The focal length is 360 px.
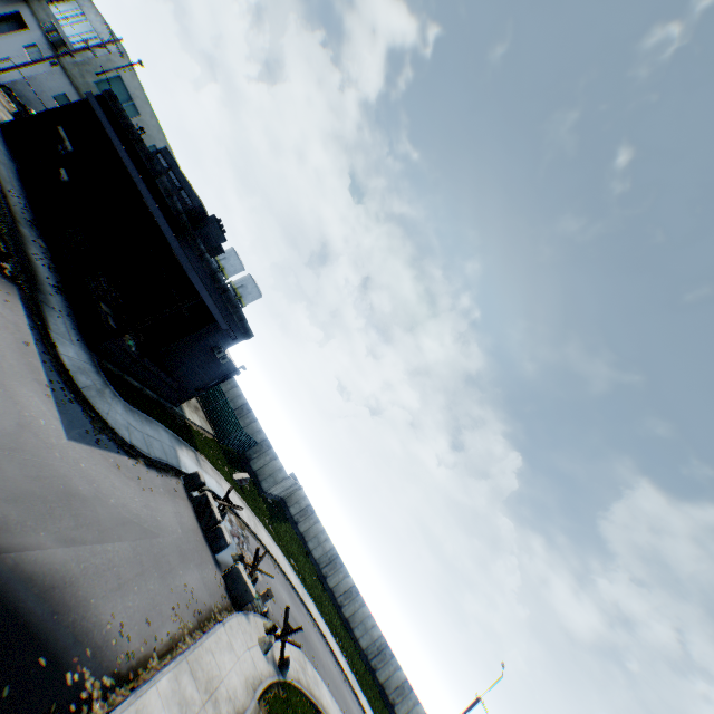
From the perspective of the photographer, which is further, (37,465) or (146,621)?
(146,621)

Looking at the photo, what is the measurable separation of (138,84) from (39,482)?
3832 cm

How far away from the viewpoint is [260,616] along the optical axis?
61.2 ft

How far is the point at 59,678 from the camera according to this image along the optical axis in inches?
281

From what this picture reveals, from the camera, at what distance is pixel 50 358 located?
44.2ft

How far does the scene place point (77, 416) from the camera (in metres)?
13.0

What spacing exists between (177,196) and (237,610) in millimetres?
25617

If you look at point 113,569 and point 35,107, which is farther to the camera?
point 35,107

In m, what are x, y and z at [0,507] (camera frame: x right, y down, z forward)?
(-7.99, 3.36, 8.00)

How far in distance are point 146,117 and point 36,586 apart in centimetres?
4168

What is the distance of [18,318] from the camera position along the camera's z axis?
1291cm

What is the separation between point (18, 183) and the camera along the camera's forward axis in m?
20.1

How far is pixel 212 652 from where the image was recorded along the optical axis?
1250cm

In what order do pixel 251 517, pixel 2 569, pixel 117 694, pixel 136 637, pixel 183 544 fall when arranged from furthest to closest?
pixel 251 517
pixel 183 544
pixel 136 637
pixel 117 694
pixel 2 569

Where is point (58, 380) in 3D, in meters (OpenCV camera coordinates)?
(-10.97, 0.88, 13.12)

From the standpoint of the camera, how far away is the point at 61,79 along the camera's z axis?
97.6 feet

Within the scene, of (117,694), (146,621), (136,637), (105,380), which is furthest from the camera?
(105,380)

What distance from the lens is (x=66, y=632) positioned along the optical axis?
7.84 meters

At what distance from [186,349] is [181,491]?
8692 millimetres

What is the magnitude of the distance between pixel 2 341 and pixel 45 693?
980cm

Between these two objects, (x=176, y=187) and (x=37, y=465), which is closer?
(x=37, y=465)

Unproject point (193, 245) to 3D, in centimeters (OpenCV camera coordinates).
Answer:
(-1102, -749, 2408)

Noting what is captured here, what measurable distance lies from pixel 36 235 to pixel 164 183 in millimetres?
7197
